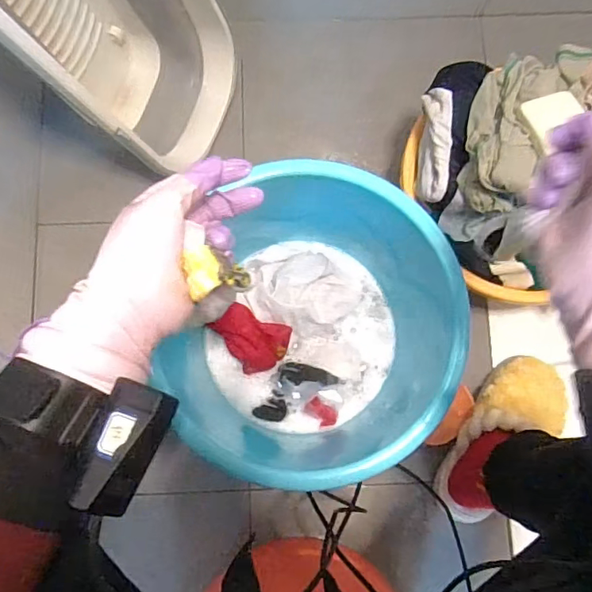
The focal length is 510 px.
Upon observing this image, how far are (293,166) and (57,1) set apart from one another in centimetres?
40.2

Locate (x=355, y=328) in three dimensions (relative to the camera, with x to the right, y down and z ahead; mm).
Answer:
(77, 43, 667)

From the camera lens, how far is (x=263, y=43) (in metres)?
0.775

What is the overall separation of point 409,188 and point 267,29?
0.335 m

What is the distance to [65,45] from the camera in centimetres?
67.5

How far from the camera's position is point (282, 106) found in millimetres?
808

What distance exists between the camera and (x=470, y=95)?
1.976ft

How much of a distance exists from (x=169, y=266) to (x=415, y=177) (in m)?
0.447

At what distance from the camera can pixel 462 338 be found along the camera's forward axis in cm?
48.6

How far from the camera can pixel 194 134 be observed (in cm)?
79.4

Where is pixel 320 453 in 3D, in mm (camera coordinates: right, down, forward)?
(31, 199, 646)

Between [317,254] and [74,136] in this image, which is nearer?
[317,254]

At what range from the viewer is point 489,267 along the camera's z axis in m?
0.645

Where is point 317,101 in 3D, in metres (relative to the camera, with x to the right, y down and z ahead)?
(0.033, -0.309, 0.812)

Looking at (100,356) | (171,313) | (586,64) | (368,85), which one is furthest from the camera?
(368,85)

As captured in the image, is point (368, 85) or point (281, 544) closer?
point (281, 544)

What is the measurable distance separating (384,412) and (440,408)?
7.47 inches

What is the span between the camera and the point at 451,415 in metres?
0.713

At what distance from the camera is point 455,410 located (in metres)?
0.711

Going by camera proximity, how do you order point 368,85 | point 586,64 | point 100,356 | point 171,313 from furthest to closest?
point 368,85 > point 586,64 > point 171,313 > point 100,356

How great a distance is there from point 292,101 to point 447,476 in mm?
604

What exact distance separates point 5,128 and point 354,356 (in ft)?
1.845

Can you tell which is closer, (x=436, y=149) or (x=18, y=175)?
(x=436, y=149)
